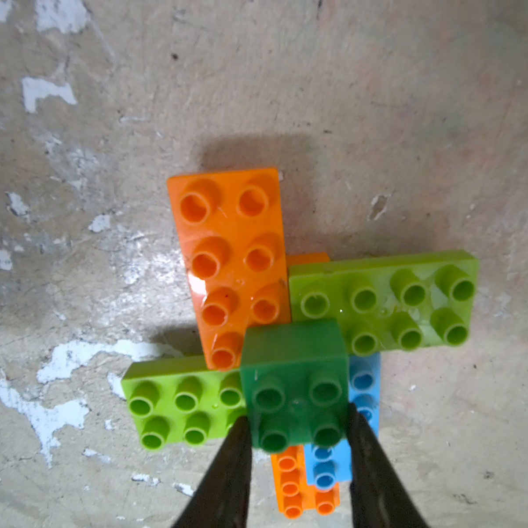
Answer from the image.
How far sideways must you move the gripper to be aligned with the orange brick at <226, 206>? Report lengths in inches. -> 0.8 to the left
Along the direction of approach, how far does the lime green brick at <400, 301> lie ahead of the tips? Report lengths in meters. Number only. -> 0.019
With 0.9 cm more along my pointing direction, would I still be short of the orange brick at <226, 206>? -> Yep
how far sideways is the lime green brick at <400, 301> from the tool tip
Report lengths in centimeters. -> 3.3 to the right
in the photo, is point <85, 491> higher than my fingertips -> Nope
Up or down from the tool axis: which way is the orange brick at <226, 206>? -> up
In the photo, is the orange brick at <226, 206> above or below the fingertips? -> Above
